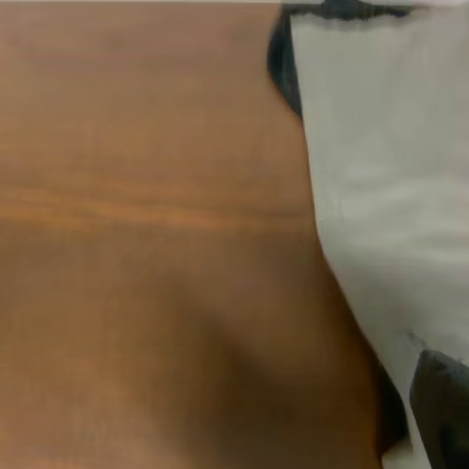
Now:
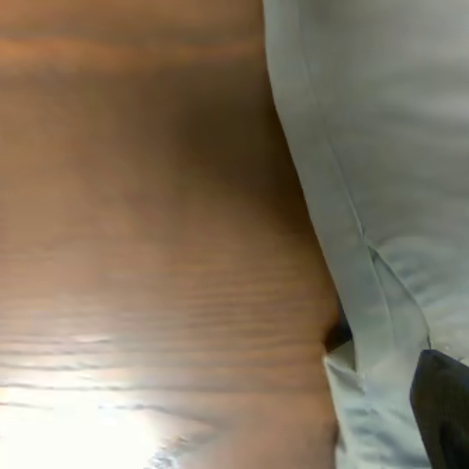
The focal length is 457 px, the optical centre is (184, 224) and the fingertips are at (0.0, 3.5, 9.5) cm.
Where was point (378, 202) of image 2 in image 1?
[402, 308]
